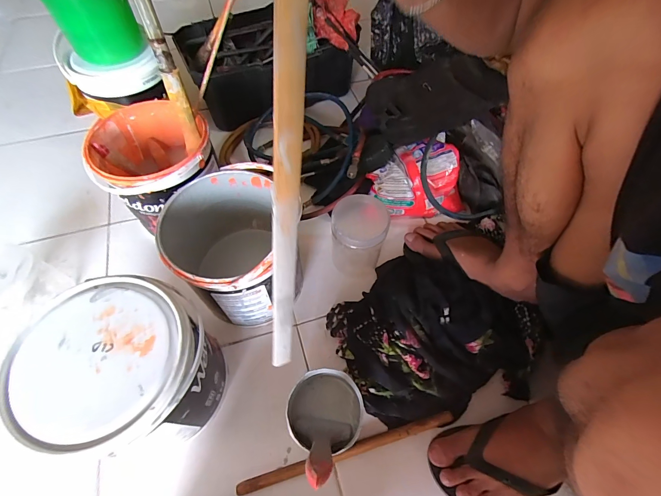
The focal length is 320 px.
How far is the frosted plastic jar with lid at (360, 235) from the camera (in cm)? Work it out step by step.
Endpoints: (360, 194), (360, 275)
Actual span ≈ 13.5 cm
Span in pixels = 275 − 194 = 81 px
Depth = focal length × actual span ÷ span in pixels = 320 × 13.5 ÷ 81 = 53.3 cm
